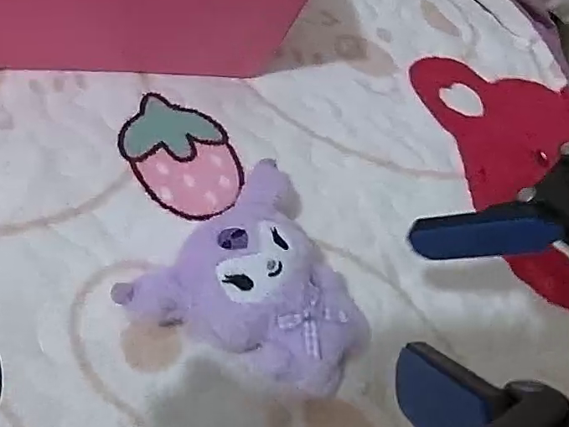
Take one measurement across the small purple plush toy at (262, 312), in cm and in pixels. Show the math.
Physical size ≈ 10.1 cm
Edges: (194, 231), (331, 393)
Apparent size = √((331 − 194)² + (393 − 231)²) = 212 px
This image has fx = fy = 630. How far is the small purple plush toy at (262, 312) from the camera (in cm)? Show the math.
Distance from the camera = focal length × physical size ÷ apparent size = 630 × 10.1 ÷ 212 = 30.0 cm
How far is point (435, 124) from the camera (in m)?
0.403
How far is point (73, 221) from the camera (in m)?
0.310
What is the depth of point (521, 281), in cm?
36.6
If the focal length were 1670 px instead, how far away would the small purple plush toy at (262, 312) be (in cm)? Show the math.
Distance from the camera = focal length × physical size ÷ apparent size = 1670 × 10.1 ÷ 212 = 79.6 cm
